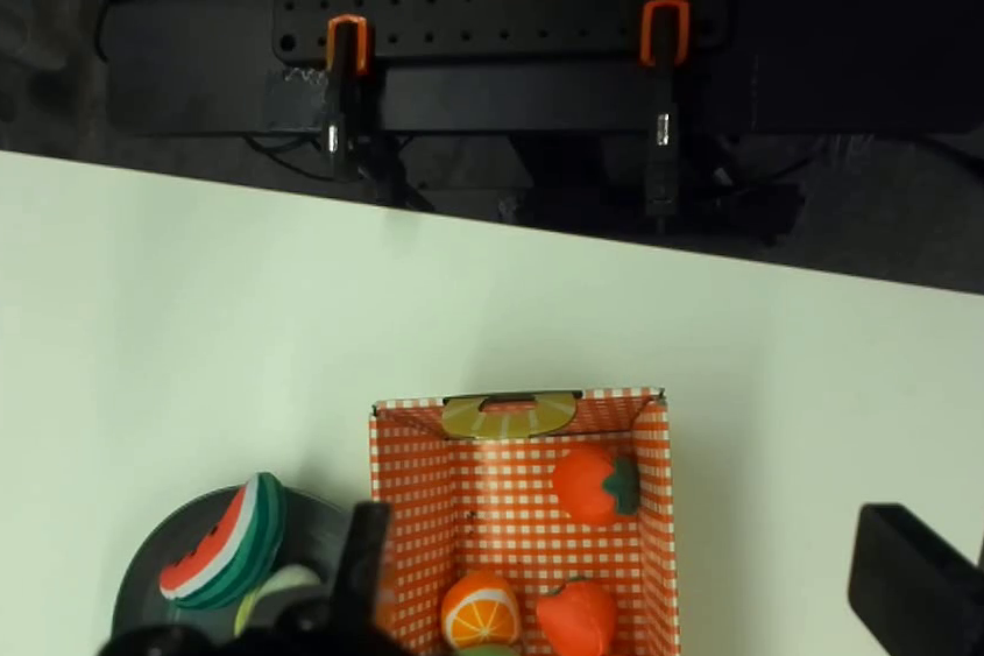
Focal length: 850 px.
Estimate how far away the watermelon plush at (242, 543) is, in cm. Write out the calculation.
Real size ~ 10.5 cm
Opposite edges: (182, 607), (285, 499)
Apparent size = sqrt((285 - 182)**2 + (607 - 499)**2) = 149 px
Depth = focal length * real size / apparent size = 850 * 10.5 / 149 = 59.9 cm
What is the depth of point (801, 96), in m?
0.537
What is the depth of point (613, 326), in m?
0.601
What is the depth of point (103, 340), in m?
0.697
